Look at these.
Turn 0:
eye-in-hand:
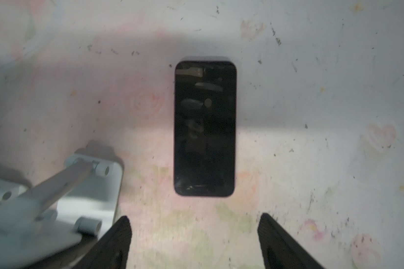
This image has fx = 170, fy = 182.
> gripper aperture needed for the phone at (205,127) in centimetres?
The phone at (205,127): about 7.0 centimeters.
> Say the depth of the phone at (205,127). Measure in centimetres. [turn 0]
Its depth is about 19.0 centimeters.
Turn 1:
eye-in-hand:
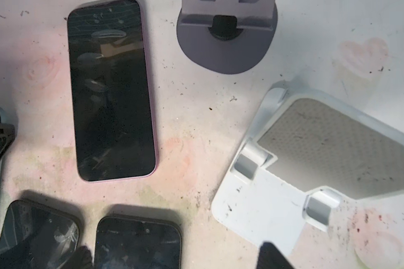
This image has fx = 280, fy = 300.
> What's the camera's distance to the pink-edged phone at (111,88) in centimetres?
Depth: 24.5 centimeters.
